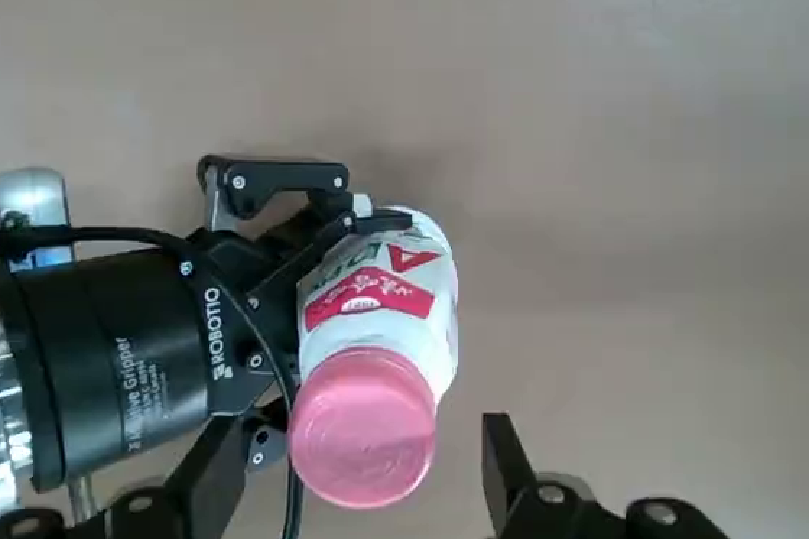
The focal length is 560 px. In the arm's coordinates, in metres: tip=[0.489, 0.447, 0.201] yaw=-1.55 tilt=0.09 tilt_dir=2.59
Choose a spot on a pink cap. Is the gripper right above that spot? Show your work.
Pink cap: pixel (363, 425)
Spot straight below the gripper: (365, 429)
Gap right in the image ≈ 0.000 m
Gap up in the image ≈ 0.004 m
Image right, in the arm's axes = (cos(yaw), sin(yaw)) = (cos(-1.55), sin(-1.55)) = (0.021, -1.000)
Image up, in the arm's axes = (-sin(yaw), cos(yaw)) = (1.000, 0.021)
Move = gap right × image right + gap up × image up = 0.000 × (0.021, -1.000) + 0.004 × (1.000, 0.021) = (0.004, 0.000) m
New position = tip + move = (0.489, 0.447) + (0.004, 0.000) = (0.493, 0.447) m
Length of the move = √(0.004² + 0.000²) = 0.004 m
Lined up (within 0.02 m)? 0.004 < 0.02, so yes
